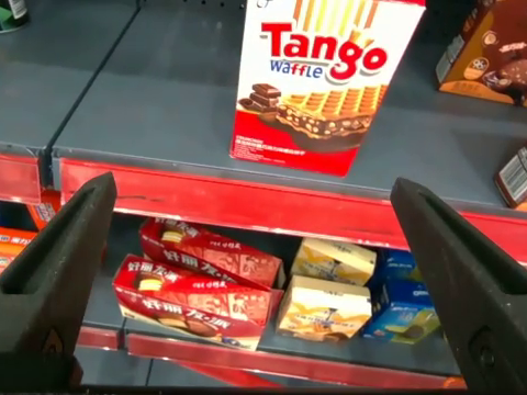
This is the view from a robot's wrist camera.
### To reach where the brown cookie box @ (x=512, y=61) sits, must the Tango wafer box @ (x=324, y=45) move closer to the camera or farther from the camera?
farther

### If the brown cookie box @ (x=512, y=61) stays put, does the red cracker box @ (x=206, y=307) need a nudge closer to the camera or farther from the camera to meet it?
closer

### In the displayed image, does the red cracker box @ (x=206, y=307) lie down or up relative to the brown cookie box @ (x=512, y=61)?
down

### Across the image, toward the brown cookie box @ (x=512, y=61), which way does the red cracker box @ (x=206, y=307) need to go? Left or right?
right

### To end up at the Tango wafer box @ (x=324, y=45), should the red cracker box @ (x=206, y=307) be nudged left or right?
right

